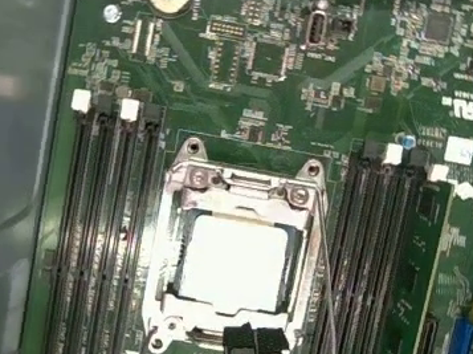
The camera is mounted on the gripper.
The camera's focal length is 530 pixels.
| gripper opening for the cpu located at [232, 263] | 46 millimetres |
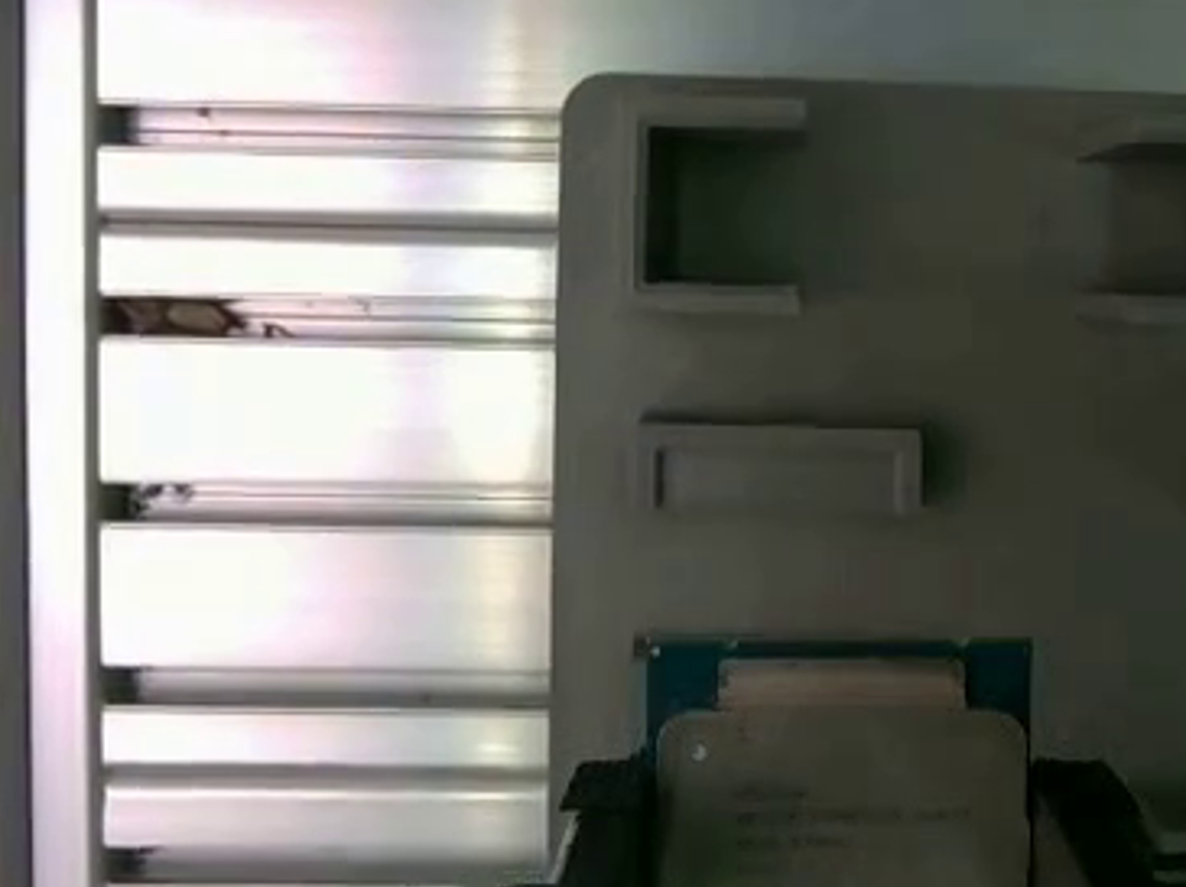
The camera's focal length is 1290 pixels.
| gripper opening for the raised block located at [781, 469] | 19 millimetres |
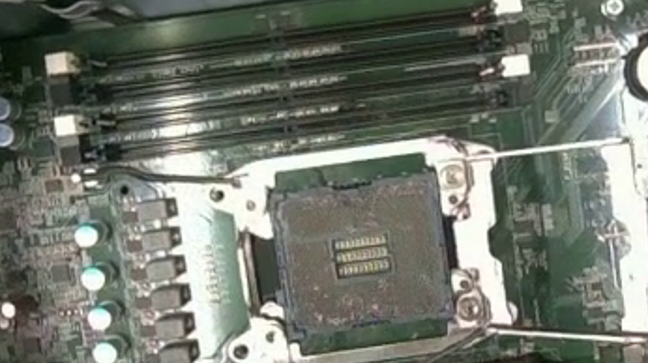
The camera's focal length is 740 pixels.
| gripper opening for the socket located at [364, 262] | 86 millimetres |
